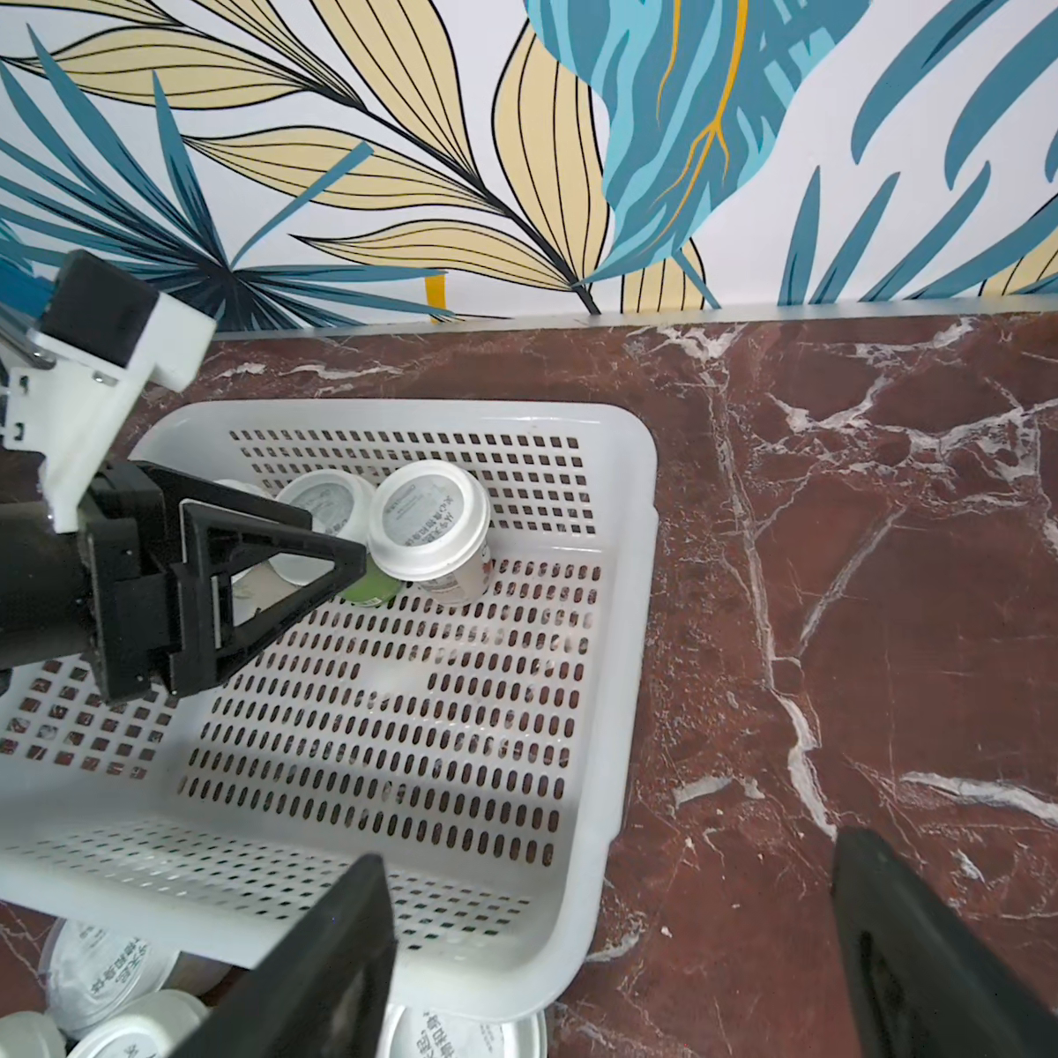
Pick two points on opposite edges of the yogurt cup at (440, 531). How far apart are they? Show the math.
True size ≈ 7.0 cm
Opposite edges: (368, 535), (487, 530)
Apparent size = √((487 − 368)² + (535 − 530)²) = 119 px
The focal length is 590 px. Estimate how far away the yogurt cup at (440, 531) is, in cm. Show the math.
Depth = focal length × true size / apparent size = 590 × 7.0 / 119 = 34.7 cm
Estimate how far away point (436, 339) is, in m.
0.55
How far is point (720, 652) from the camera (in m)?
0.37
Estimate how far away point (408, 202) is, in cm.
49.3
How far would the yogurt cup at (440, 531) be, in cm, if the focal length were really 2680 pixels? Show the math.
Depth = focal length × true size / apparent size = 2680 × 7.0 / 119 = 157.6 cm
